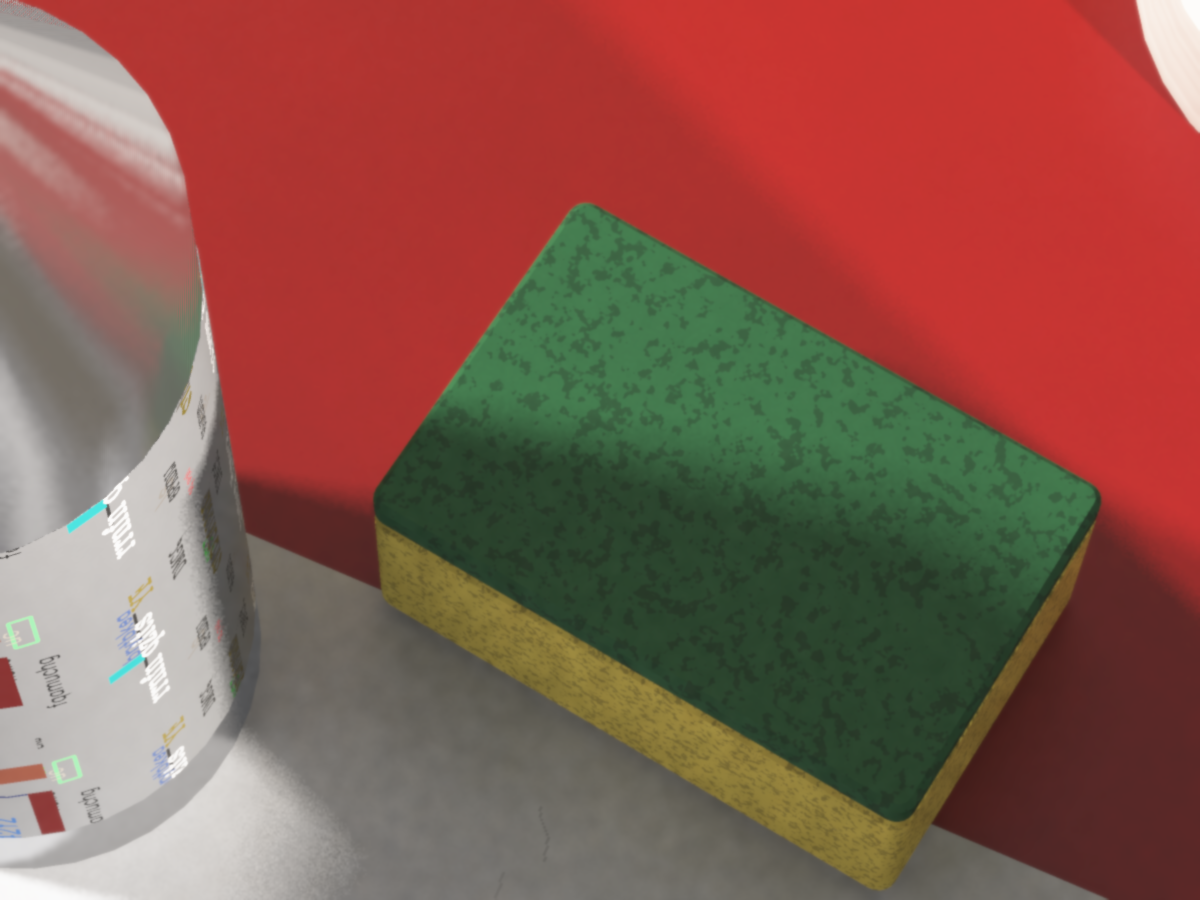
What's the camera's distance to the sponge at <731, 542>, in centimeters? Somewhere near 58.8 cm.
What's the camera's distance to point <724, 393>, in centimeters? Somewhere near 59.7 cm.
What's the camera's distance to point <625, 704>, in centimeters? Somewhere near 60.0 cm.
